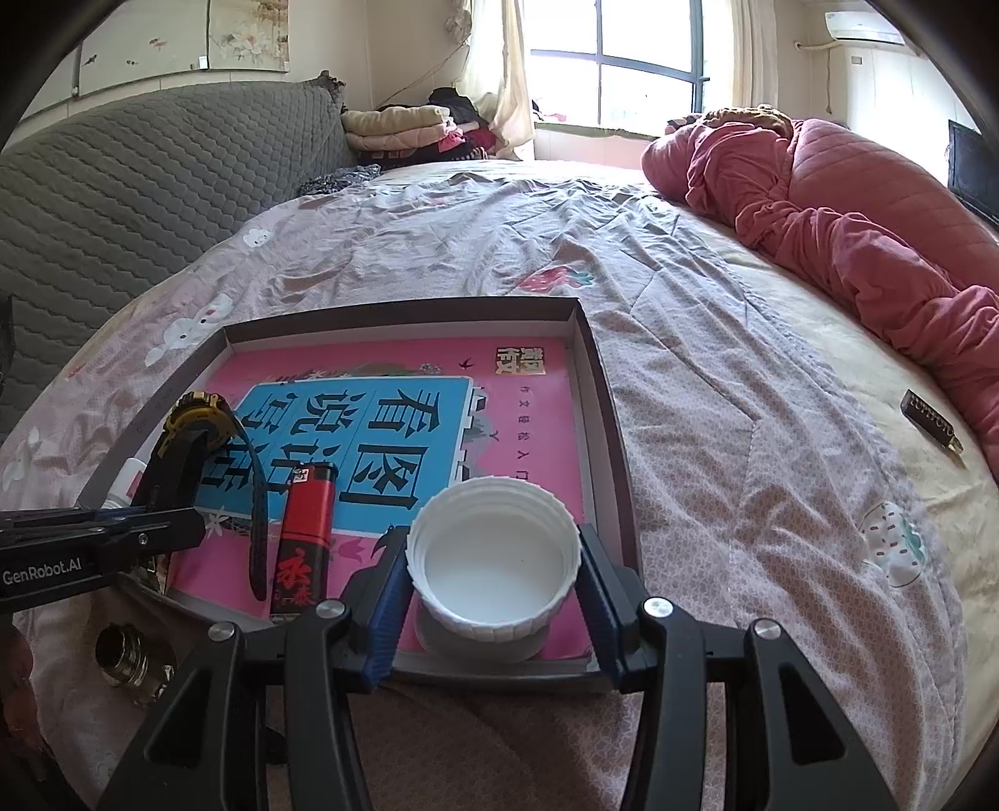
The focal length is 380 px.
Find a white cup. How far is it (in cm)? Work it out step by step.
Pixel: (494, 544)
Endpoints: (407, 559), (579, 559)
Size in pixels = 579 - 407 = 172 px
Actual size ≈ 4.7 cm
Depth = focal length · actual size / size in pixels = 380 · 4.7 / 172 = 10.4 cm
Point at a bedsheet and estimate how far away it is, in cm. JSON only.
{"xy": [667, 305], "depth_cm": 31.9}
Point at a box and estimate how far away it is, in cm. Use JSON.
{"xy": [428, 322], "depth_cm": 26.5}
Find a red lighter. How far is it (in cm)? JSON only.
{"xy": [303, 550], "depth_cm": 13.6}
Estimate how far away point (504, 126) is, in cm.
183.0
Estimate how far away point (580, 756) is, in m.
0.088
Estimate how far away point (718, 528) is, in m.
0.159
